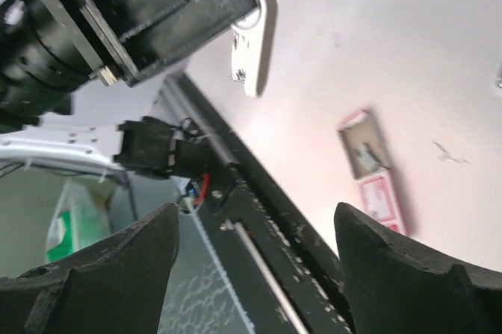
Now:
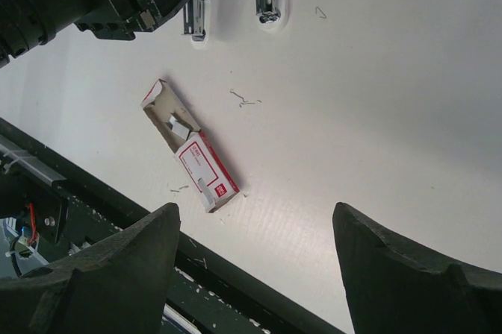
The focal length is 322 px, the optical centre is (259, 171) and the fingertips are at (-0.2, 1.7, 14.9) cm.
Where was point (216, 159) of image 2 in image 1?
[397, 200]
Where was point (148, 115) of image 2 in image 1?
[338, 137]
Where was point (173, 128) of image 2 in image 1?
[360, 156]
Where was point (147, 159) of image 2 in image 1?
[323, 174]
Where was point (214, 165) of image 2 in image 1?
[394, 204]
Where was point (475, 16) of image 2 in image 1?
out of view
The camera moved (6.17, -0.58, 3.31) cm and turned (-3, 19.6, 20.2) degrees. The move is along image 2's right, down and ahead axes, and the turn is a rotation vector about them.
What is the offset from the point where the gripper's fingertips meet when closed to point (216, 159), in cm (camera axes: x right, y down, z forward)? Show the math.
In image 1: (397, 200)
Lens distortion: small
Corrected for the turn = (397, 200) rotated by (3, -19.6, -20.2) degrees = (280, 155)
Shift in x = 280 - 216 = 64 px
Pixels from centre = 280 - 259 = 21 px
Depth = (focal length * move right - pixels from centre * move ahead) / shift = (322 * 6.17 - 21 * 3.31) / 64 = (1986.74 - 69.51) / 64 = 1917.23 / 64 = 30.0 cm
Right of the camera = (x - centre x) * depth / focal length = (216 - 259) * 30.0 / 322 = -4.0 cm
Down from the camera = (y - centre y) * depth / focal length = (159 - 171) * 30.0 / 322 = -1.1 cm
Offset = (right, down, depth) - fingertips = (-4.0, -1.1, 30.0) - (-0.2, 1.7, 14.9) = (-3.8, -2.8, 15.1) cm
Between the fingers? no
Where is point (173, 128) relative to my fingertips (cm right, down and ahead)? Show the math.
In image 1: (360, 156)
Lens distortion: small
Corrected for the turn = (360, 156) rotated by (3, -19.6, -20.2) degrees = (235, 126)
Shift in x = 235 - 173 = 62 px
Pixels from centre = 235 - 259 = -24 px
Depth = (focal length * move right - pixels from centre * move ahead) / shift = (322 * 6.17 - (-24) * 3.31) / 62 = (1986.74 - (-79.44)) / 62 = 2066.18 / 62 = 33.3 cm
Right of the camera = (x - centre x) * depth / focal length = (173 - 259) * 33.3 / 322 = -8.9 cm
Down from the camera = (y - centre y) * depth / focal length = (128 - 171) * 33.3 / 322 = -4.4 cm
Offset = (right, down, depth) - fingertips = (-8.9, -4.4, 33.3) - (-0.2, 1.7, 14.9) = (-8.7, -6.1, 18.4) cm
Between the fingers? no
